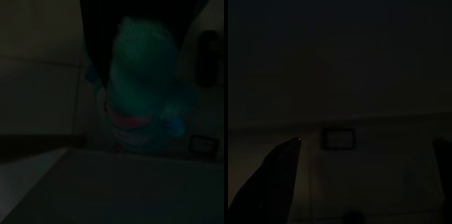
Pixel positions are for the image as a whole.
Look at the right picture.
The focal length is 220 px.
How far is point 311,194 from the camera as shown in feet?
2.09

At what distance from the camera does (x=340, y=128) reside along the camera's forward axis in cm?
67.8

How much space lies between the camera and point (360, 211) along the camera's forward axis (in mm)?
620

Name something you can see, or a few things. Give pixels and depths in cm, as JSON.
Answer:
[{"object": "small dark socket", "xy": [339, 139], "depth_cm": 67.5}]

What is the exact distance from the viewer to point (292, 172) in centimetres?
9.9

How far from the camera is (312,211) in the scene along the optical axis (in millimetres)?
624

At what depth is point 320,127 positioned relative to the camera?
67.9cm
